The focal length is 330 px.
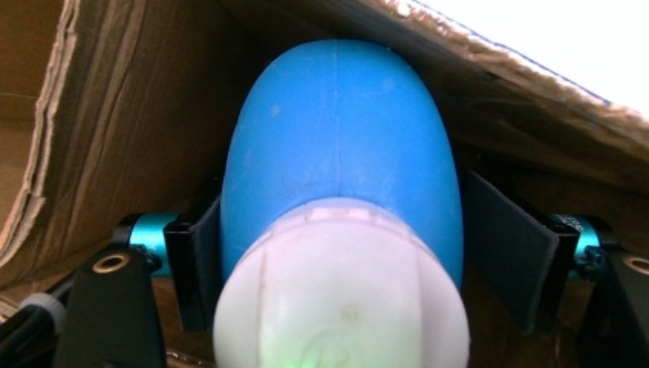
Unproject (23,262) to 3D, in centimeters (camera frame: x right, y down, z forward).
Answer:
(-7.4, 1.9, 8.1)

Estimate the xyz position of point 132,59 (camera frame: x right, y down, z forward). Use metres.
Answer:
(-0.051, -0.033, 0.088)

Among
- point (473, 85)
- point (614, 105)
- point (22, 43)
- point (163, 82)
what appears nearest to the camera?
point (614, 105)

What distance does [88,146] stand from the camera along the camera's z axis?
0.09 meters

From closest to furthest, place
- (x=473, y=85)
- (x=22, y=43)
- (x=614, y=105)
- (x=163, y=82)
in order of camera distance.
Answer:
(x=614, y=105), (x=473, y=85), (x=163, y=82), (x=22, y=43)

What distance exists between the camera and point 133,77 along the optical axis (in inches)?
3.61

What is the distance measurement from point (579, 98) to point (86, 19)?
0.10m

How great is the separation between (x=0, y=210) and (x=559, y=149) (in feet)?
0.58

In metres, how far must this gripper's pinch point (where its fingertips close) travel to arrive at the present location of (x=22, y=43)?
0.18

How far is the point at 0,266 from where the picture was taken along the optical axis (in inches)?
3.00

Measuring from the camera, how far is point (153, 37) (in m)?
0.09

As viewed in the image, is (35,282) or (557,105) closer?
(557,105)

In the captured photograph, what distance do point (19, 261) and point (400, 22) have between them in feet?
0.34

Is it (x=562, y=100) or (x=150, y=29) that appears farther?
(x=150, y=29)

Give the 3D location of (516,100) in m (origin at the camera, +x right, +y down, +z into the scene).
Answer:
(0.045, -0.020, 0.078)

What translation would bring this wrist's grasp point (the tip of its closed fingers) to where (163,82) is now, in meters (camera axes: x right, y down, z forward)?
(-0.061, -0.040, -0.008)

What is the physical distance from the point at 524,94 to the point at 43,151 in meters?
0.11

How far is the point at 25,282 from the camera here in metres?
0.09

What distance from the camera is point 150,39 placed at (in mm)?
91

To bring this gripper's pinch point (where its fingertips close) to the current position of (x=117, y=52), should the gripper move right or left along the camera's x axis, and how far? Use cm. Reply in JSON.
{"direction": "left", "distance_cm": 6.1}

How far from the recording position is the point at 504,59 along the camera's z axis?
6.4cm

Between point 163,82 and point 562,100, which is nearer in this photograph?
point 562,100

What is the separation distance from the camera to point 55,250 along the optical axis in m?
0.09

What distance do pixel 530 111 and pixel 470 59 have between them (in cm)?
2.5

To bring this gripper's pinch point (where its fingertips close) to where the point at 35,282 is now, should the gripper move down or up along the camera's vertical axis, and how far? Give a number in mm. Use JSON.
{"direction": "down", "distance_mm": 19}

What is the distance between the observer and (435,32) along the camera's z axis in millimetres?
65
